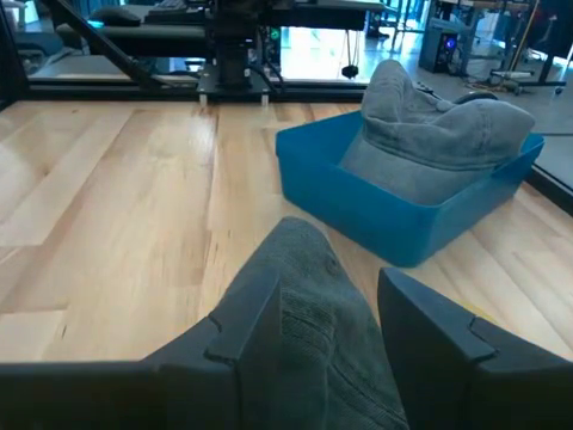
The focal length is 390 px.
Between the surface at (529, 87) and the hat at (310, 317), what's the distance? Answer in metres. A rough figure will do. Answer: Approximately 5.28 m.
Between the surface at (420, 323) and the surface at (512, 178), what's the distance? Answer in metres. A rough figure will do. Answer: Approximately 0.39 m.
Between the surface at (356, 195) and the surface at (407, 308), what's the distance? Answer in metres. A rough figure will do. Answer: Approximately 0.25 m.
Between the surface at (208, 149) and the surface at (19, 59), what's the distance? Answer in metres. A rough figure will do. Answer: Approximately 0.39 m.
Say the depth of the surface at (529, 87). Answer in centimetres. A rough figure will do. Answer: I'd say 435 cm.
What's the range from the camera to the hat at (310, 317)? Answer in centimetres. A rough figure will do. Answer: Its depth is about 11 cm.
